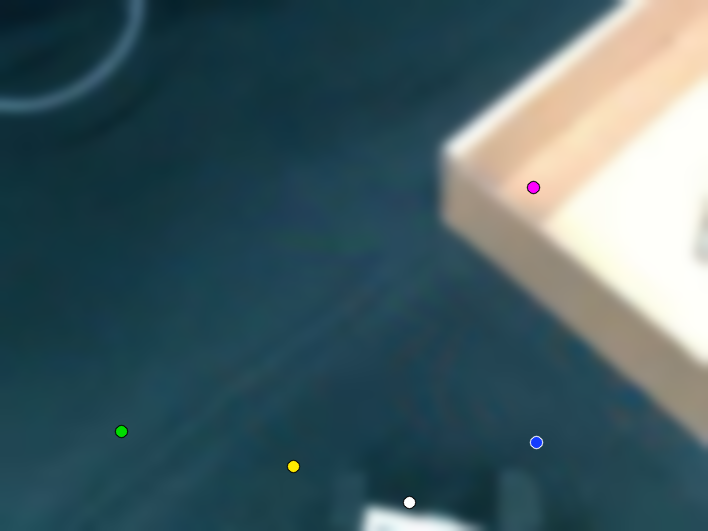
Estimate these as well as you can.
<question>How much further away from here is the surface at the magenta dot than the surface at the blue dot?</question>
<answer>roughly 4.3 cm</answer>
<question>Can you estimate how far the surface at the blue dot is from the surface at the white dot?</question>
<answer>roughly 4.3 cm</answer>
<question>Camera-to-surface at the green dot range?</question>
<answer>roughly 21.6 cm</answer>
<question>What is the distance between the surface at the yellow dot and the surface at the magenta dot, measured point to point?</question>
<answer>roughly 12.9 cm</answer>
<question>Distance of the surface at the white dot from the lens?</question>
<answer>roughly 19.9 cm</answer>
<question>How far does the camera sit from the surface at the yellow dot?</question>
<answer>roughly 20.7 cm</answer>
